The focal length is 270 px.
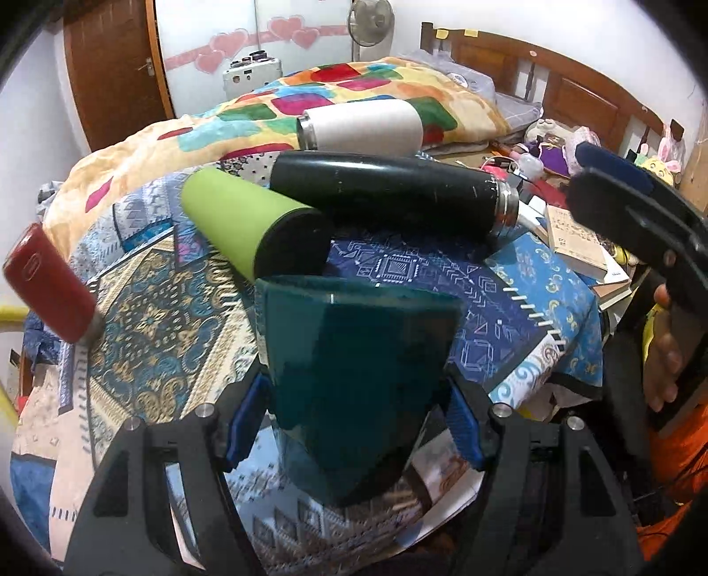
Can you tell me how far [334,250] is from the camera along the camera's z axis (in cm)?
22.1

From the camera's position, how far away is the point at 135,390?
0.14 metres

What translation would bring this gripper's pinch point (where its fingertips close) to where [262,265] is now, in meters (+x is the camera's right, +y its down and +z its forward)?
(-0.054, -0.046, 0.021)

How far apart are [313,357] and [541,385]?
0.564ft

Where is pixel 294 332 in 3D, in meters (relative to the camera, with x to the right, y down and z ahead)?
(-0.017, 0.013, 0.074)

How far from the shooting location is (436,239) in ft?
0.75

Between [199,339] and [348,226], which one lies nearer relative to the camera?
[199,339]

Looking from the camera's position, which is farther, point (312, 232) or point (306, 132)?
point (306, 132)

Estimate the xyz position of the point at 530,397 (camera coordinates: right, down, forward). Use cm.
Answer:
(11.8, 7.5, 14.4)

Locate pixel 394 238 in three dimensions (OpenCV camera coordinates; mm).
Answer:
(34, -40, 228)

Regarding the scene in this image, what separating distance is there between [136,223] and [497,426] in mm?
526

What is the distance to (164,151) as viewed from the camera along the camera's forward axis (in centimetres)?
39.4

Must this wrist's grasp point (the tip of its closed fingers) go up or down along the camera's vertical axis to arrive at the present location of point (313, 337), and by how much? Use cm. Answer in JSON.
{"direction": "up", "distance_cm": 2.1}

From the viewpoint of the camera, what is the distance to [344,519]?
100 mm

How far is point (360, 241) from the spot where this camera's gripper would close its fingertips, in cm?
11.9

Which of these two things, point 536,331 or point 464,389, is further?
point 536,331

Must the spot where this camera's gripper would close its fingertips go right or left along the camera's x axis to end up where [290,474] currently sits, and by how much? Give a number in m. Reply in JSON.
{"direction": "left", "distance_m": 0.030}

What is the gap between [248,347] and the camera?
6.57 inches

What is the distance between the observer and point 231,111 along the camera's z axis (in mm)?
530

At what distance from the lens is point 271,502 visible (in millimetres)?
105

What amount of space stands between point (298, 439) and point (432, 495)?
0.09 meters

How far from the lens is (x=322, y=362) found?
72mm

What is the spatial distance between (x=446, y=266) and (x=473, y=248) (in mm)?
38

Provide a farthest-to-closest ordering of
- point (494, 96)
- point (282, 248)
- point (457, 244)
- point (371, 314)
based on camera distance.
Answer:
point (494, 96)
point (457, 244)
point (282, 248)
point (371, 314)

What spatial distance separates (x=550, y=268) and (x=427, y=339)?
0.21m

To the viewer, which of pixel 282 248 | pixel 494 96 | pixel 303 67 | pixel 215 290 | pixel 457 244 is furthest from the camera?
pixel 303 67

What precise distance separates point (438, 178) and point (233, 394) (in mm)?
189
